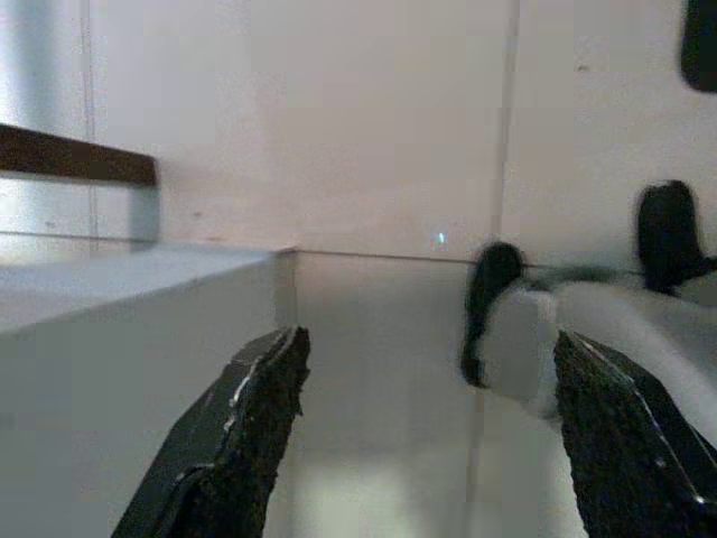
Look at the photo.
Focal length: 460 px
Prompt: Which is the closer of the two, the point at 464,353 or the point at 587,466?
Response: The point at 587,466.

Prompt: Estimate the distance between the camera and the point at 599,473. Use cm.
Response: Approx. 8.6 cm.

Prompt: Work out how far the point at 483,274 is from the camera's viewpoint. Use cm.
Response: Approx. 60.3 cm.

Prompt: Depth estimate for the point at 59,204, please. Use cm.
Response: Approx. 65.5 cm.

